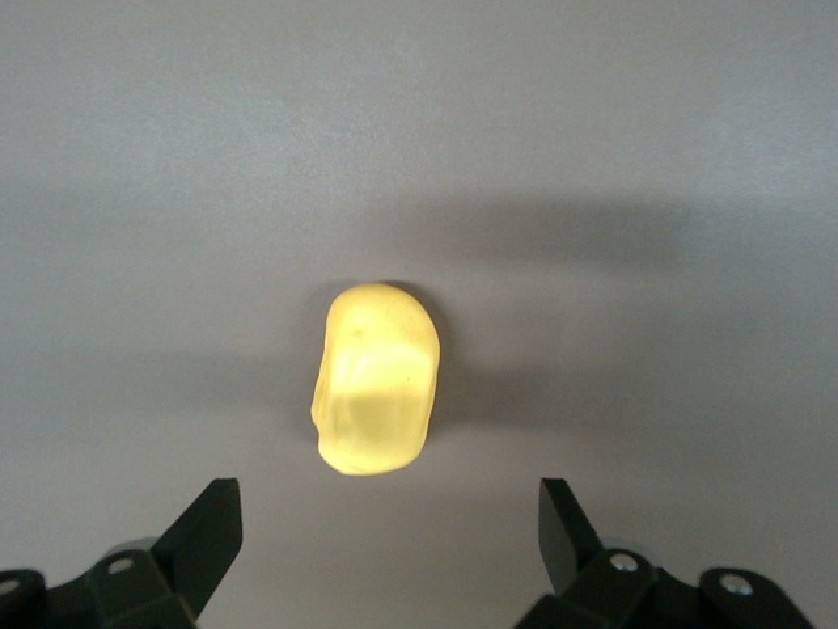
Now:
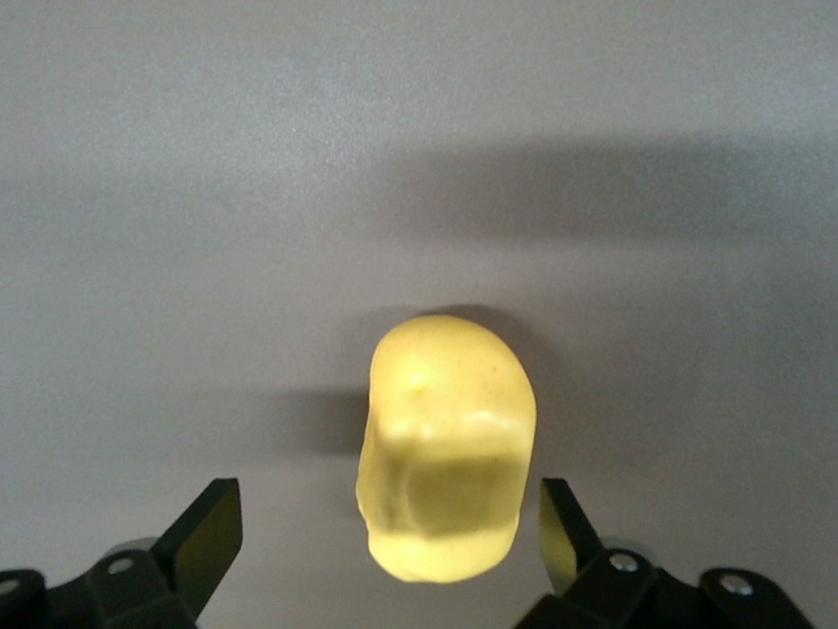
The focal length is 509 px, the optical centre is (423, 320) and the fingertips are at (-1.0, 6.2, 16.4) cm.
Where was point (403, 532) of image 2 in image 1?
[346, 434]
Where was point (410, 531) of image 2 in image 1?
[351, 433]
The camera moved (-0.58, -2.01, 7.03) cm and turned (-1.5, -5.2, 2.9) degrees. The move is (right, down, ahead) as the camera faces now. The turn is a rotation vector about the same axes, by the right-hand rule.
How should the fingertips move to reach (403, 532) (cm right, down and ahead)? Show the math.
In image 1: (346, 434)
Lens distortion: small
Corrected for the turn = (346, 434) rotated by (1.5, 5.2, -2.9) degrees = (398, 422)
Disparity in y = 422 − 532 = -110 px
Pixels from centre = 422 − 320 = 102 px
Depth = (focal length × move down − pixels from centre × move ahead) / disparity = (509 × (-2.01) − 102 × 7.03) / (-110) = (-1023.09 − 717.06) / (-110) = -1740.15 / (-110) = 15.8 cm
Right of the camera = (x − centre x) × depth / focal length = (403 − 423) × 15.8 / 509 = -0.6 cm
Down from the camera = (y − centre y) × depth / focal length = (532 − 320) × 15.8 / 509 = 6.6 cm
From the fingertips = (right, down, depth) − fingertips = (-0.6, 6.6, 15.8) − (-1.0, 6.2, 16.4) = (0.4, 0.4, -0.6) cm
Is that point where the fingertips would close? yes
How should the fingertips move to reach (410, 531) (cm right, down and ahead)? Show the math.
In image 1: (351, 433)
Lens distortion: small
Corrected for the turn = (351, 433) rotated by (1.5, 5.2, -2.9) degrees = (403, 421)
Disparity in y = 421 − 531 = -110 px
Pixels from centre = 421 − 320 = 101 px
Depth = (focal length × move down − pixels from centre × move ahead) / disparity = (509 × (-2.01) − 101 × 7.03) / (-110) = (-1023.09 − 710.03) / (-110) = -1733.12 / (-110) = 15.8 cm
Right of the camera = (x − centre x) × depth / focal length = (410 − 423) × 15.8 / 509 = -0.4 cm
Down from the camera = (y − centre y) × depth / focal length = (531 − 320) × 15.8 / 509 = 6.5 cm
From the fingertips = (right, down, depth) − fingertips = (-0.4, 6.5, 15.8) − (-1.0, 6.2, 16.4) = (0.6, 0.3, -0.6) cm
Is that point where the fingertips would close? yes
